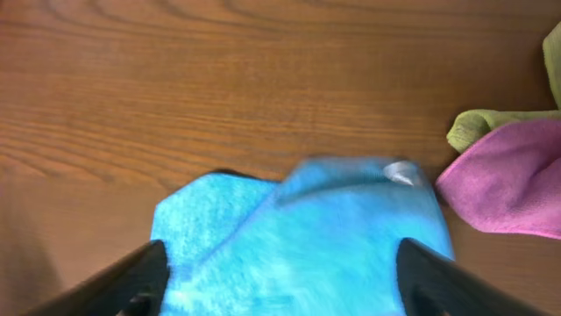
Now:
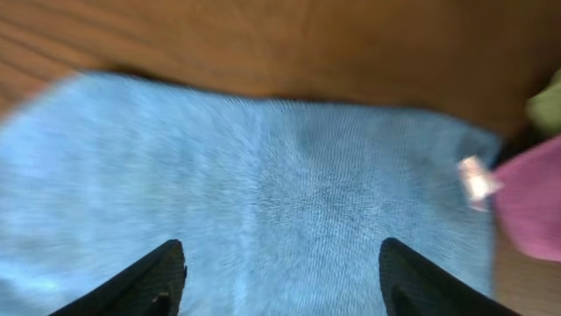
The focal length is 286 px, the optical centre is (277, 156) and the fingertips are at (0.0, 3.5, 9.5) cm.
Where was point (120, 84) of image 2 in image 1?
[227, 178]
